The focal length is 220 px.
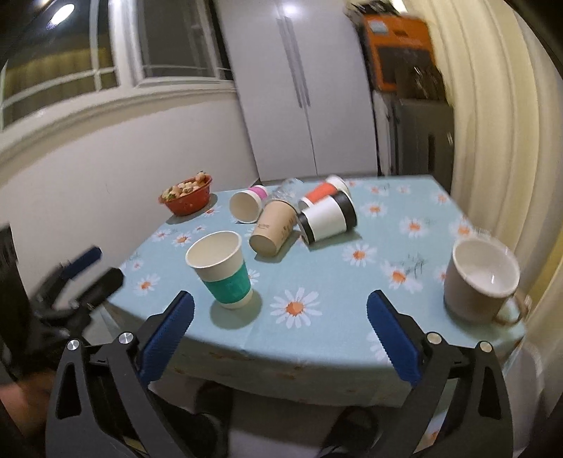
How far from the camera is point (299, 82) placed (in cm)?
131.2

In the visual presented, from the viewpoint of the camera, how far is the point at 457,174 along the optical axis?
0.87 m

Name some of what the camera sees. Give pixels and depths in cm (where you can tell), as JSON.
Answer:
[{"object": "beige mug", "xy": [480, 278]}, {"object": "black-and-white cup", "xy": [327, 217], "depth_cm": 34.3}, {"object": "daisy tablecloth", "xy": [334, 310], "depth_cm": 25.1}, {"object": "brown cup", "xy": [275, 227], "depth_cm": 35.2}]

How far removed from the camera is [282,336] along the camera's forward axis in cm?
23.6

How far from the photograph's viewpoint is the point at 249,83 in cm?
139.3

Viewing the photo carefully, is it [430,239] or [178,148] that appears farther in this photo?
[178,148]

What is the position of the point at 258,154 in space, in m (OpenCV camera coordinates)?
(-0.171, -0.676, 1.739)

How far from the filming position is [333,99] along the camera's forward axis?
132.9 centimetres

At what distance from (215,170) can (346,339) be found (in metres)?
1.32

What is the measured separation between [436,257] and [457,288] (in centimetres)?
11.7

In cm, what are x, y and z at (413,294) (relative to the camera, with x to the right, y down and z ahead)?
(17.5, 7.8, 23.4)

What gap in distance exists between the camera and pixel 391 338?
79 mm

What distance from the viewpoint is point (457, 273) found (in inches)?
6.49

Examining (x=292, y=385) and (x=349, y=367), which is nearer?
(x=349, y=367)

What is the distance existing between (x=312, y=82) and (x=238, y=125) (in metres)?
0.68

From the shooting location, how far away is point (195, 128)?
1.10 meters

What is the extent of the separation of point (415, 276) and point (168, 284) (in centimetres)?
41.4

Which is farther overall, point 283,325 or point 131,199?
point 131,199
